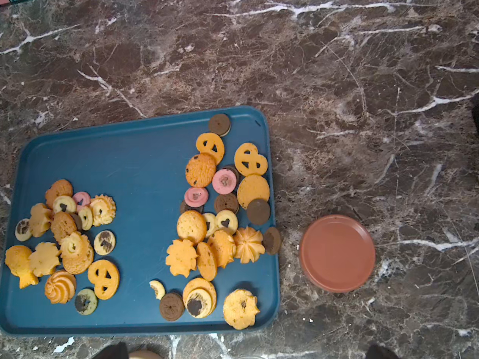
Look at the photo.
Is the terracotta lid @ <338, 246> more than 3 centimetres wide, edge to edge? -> Yes
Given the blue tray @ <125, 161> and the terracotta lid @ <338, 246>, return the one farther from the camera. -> The blue tray
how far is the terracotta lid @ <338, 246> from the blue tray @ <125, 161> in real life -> About 30.8 centimetres
